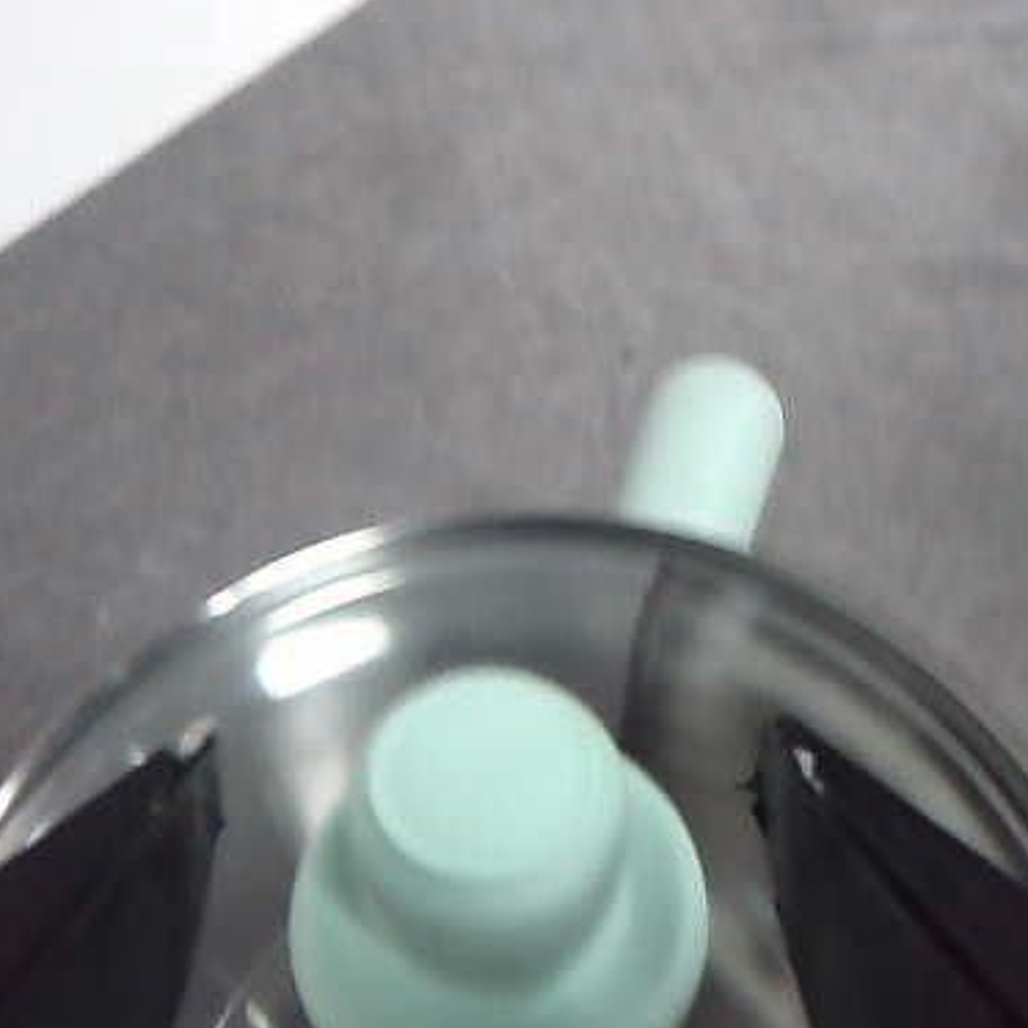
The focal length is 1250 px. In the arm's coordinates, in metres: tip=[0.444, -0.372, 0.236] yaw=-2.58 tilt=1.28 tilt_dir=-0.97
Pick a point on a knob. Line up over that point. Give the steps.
Knob: at (500, 891)
Where the gripper would land: (519, 855)
Error right in the image ≈ -0.002 m
Error up in the image ≈ -0.003 m
Image right, in the arm's axes = (cos(yaw), sin(yaw)) = (cos(-2.58), sin(-2.58)) = (-0.846, -0.533)
Image up, in the arm's axes = (-sin(yaw), cos(yaw)) = (0.533, -0.846)
Move = error right × image right + error up × image up = -0.002 × (-0.846, -0.533) + (-0.003) × (0.533, -0.846) = (0.000, 0.004) m
Goal = tip + move = (0.444, -0.372) + (0.000, 0.004) = (0.444, -0.368) m
Distance to move = √(0.000² + 0.004²) = 0.004 m
Already lined up (within 0.02 m)? 0.004 < 0.02, so yes
